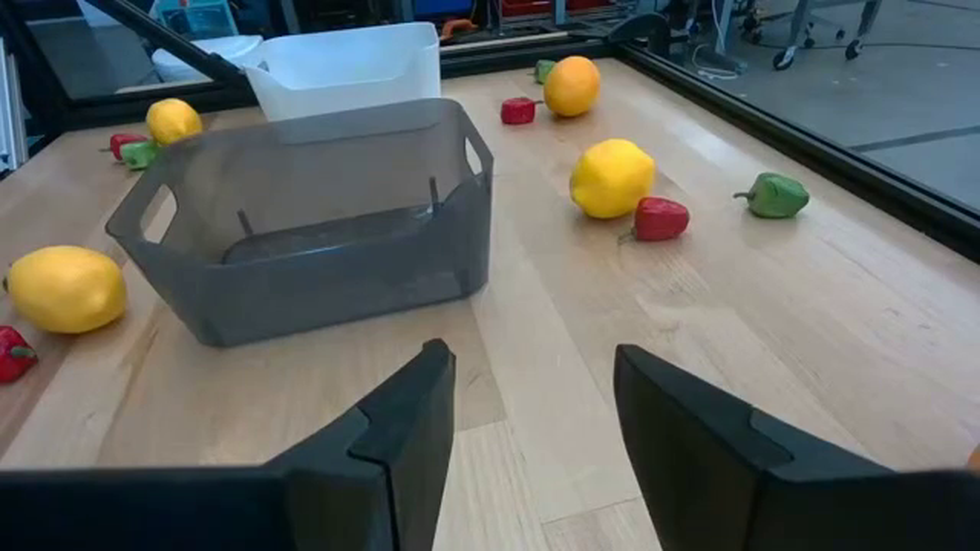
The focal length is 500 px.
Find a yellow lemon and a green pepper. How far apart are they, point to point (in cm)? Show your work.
Yellow lemon: at (614, 167), depth ≈ 33.4 cm
Green pepper: at (777, 196), depth ≈ 33.9 cm
Gap across the image ≈ 11.6 cm
Depth gap = 33.9 - 33.4 = 0.5 cm
Distance = √(gap across the image² + depth gap²) = √(11.6² + 0.5²) = 11.6 cm
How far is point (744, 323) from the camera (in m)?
0.269
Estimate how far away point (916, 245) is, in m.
0.313
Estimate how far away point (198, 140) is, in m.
0.324
